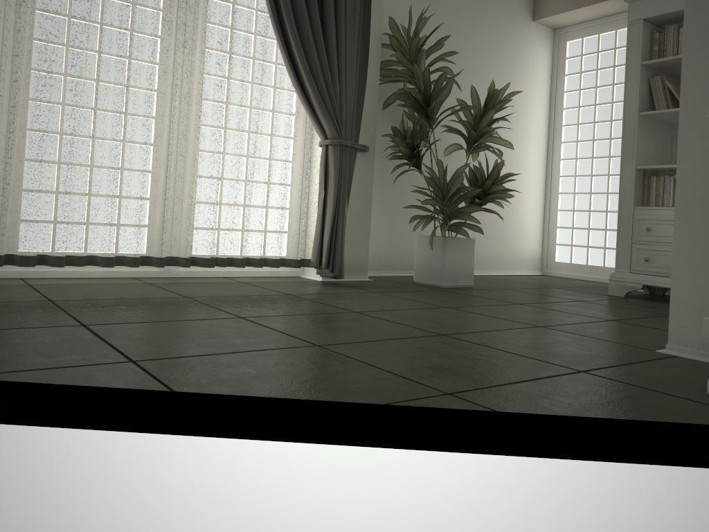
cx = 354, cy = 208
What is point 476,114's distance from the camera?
4670 millimetres

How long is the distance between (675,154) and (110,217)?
3803 mm

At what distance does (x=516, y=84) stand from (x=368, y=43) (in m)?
2.26

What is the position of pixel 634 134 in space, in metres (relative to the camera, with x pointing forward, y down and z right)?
(4.43, -0.53, 2.03)

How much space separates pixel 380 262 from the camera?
16.3 feet

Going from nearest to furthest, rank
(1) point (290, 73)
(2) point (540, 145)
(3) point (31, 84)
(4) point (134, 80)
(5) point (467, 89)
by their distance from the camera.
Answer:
(3) point (31, 84), (4) point (134, 80), (1) point (290, 73), (5) point (467, 89), (2) point (540, 145)

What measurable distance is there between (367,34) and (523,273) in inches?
119

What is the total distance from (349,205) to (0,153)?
7.23 ft

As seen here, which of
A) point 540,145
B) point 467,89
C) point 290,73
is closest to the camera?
point 290,73

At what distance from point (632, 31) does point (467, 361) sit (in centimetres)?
353

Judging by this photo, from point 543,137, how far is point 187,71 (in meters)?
3.85

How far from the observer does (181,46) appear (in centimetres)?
361

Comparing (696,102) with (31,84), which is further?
(31,84)

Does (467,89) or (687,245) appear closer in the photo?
(687,245)

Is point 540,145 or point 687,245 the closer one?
point 687,245

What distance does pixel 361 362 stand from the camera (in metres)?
1.86

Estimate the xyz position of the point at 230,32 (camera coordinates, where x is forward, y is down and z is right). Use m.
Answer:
(3.73, -1.07, -0.76)

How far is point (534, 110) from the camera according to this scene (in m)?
6.08

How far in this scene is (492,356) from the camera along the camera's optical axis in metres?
2.06

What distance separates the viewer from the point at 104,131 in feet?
11.1

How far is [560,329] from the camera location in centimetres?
273

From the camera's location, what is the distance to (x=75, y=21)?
321cm

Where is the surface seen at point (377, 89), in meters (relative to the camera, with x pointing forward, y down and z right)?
(4.52, -0.88, 0.17)
